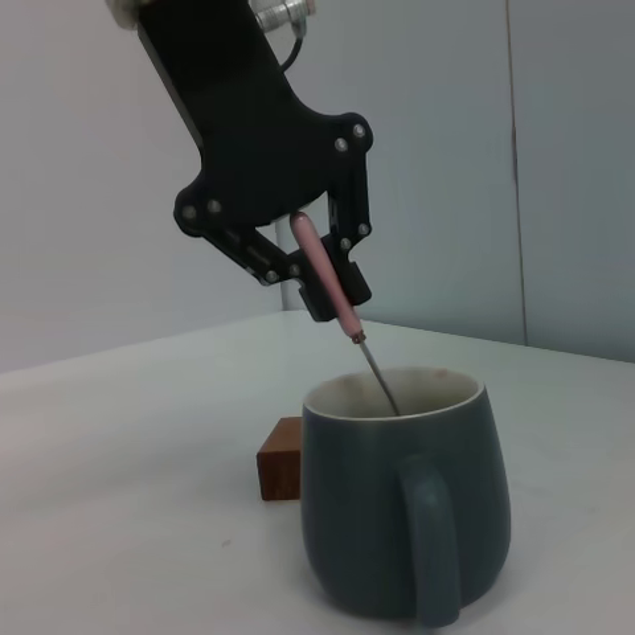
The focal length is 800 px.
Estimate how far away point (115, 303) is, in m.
0.904
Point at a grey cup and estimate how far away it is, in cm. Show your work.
Location: (397, 517)
Edges: (300, 497), (508, 497)
Apparent size = 508 - 300 = 208 px
True size: about 8.7 cm
Distance from the camera = focal length * true size / apparent size = 800 * 8.7 / 208 = 33.5 cm
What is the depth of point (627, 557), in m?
0.370
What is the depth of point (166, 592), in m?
0.373
